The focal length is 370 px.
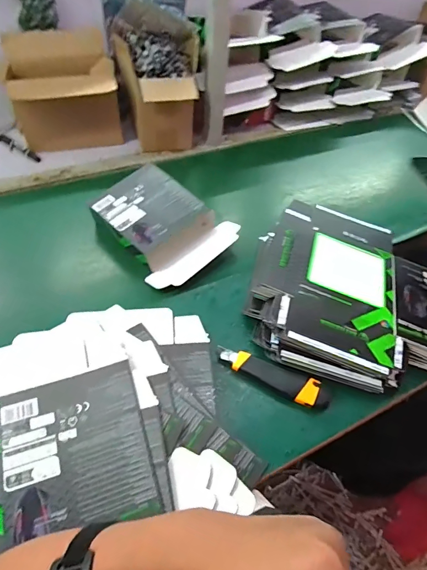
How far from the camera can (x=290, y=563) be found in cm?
20.7

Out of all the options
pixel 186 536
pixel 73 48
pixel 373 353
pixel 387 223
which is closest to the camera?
pixel 186 536

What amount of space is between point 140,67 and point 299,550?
910 mm

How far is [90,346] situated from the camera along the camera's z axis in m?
0.493

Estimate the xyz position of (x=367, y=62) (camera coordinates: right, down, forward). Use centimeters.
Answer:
(45.7, -66.0, 110.7)

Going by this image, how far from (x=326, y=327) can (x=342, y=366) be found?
0.190 ft

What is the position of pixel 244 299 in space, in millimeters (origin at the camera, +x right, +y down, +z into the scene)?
(53, 24, 639)

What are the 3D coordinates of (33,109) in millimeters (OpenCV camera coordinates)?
(-426, -417, 886)

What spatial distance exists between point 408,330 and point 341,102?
83.4 cm

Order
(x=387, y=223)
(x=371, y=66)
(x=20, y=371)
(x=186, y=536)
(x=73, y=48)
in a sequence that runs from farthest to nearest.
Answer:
(x=371, y=66), (x=73, y=48), (x=387, y=223), (x=20, y=371), (x=186, y=536)

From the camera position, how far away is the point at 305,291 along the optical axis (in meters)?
0.562

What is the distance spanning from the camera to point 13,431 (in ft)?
1.389

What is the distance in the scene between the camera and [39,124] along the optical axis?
2.984 feet

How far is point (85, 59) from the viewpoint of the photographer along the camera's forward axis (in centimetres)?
95.6

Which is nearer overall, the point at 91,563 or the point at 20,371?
the point at 91,563

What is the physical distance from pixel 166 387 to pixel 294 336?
0.188 meters

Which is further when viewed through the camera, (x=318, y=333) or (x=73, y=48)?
(x=73, y=48)

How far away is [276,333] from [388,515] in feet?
3.072

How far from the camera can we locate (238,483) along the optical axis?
42.2cm

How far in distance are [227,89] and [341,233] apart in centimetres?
49.0

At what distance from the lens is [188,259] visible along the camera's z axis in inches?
26.11

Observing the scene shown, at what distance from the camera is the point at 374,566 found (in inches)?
40.42

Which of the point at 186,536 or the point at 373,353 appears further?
the point at 373,353
